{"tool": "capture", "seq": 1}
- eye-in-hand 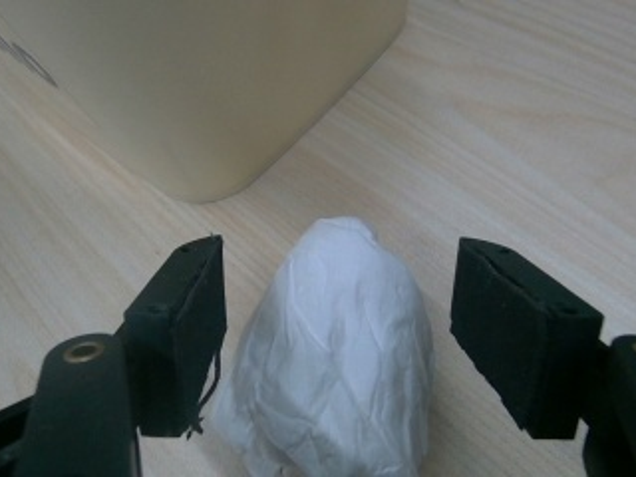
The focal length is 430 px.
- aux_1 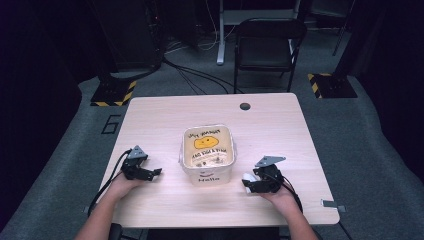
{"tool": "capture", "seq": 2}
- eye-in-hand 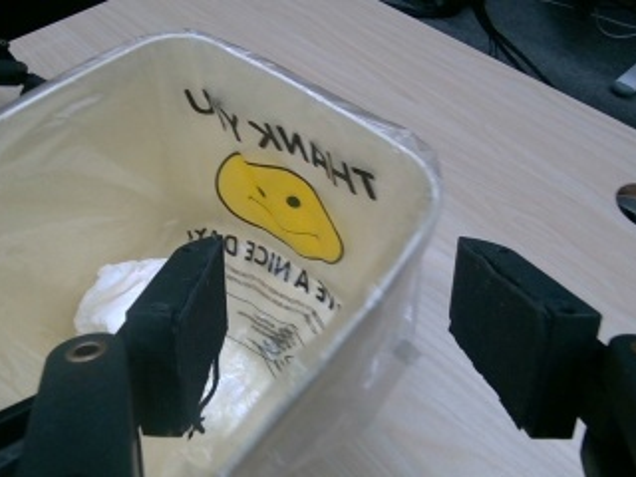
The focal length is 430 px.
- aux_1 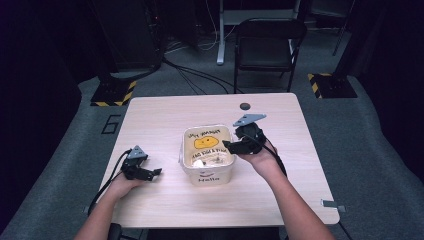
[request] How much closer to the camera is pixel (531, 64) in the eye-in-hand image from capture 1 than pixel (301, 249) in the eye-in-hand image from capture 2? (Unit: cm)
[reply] 8.6 centimeters
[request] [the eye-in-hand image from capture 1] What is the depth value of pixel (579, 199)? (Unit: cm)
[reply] around 14.7 centimeters
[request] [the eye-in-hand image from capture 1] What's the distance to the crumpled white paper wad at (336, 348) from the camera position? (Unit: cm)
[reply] around 8.4 centimeters
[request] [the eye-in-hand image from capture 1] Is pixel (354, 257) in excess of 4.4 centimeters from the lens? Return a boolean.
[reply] true
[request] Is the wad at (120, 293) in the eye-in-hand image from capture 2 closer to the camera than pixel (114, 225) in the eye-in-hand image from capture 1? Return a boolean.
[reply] false
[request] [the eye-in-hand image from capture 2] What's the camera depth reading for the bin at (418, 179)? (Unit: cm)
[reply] around 16.2 centimeters
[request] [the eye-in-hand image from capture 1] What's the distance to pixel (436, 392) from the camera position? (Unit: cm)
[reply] around 12.3 centimeters
